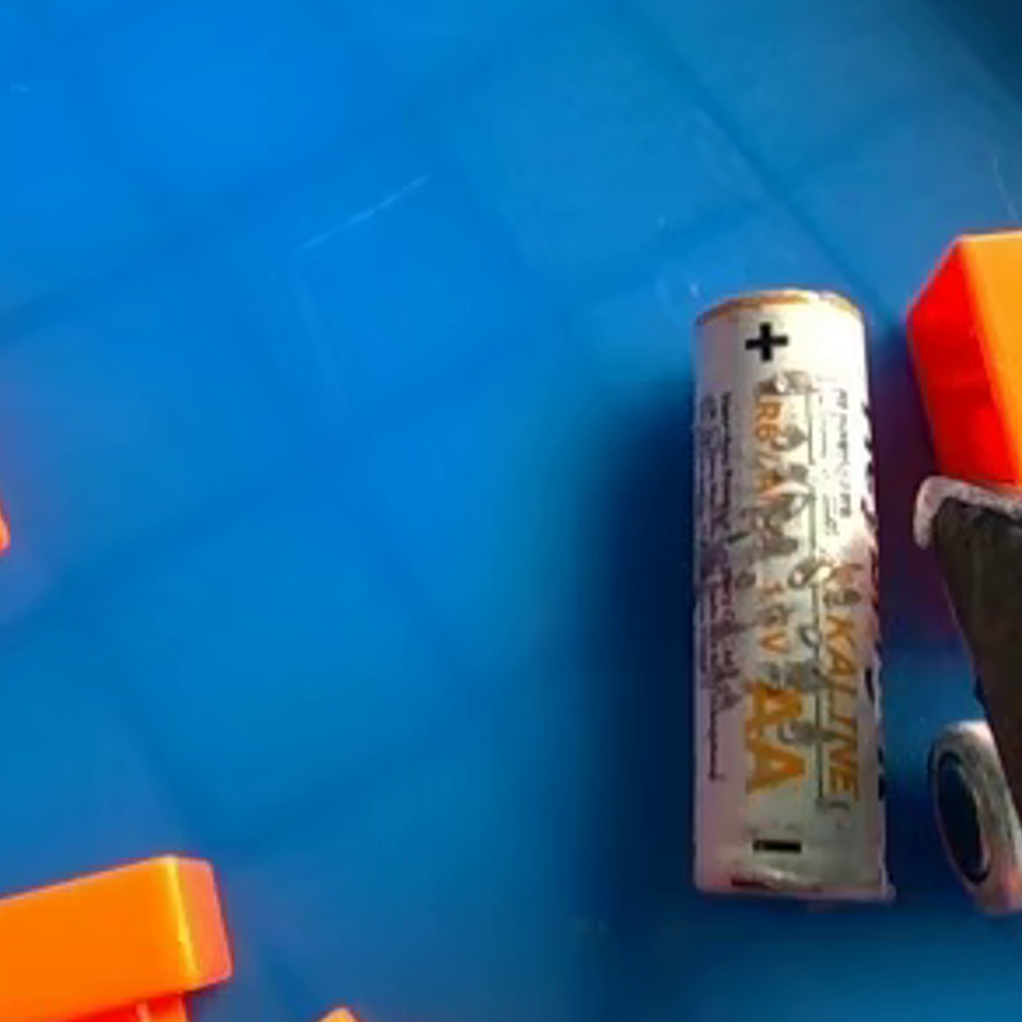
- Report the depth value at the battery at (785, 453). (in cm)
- approximately 10.9cm
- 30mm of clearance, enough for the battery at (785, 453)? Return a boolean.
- true
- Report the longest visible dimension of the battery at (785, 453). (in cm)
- approximately 4.7cm
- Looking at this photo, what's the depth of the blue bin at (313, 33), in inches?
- approximately 5.6in
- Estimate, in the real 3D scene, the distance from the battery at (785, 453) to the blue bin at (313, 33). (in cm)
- approximately 6.6cm
